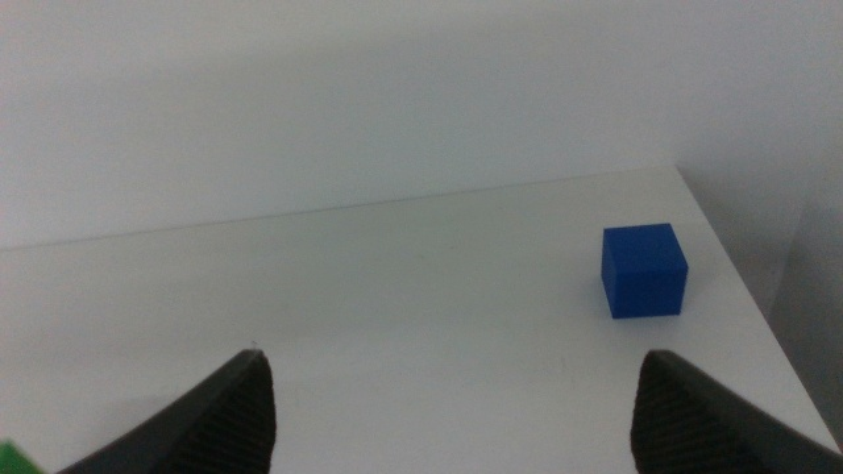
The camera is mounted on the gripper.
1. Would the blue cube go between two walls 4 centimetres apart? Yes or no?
No.
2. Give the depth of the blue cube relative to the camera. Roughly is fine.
44 centimetres.
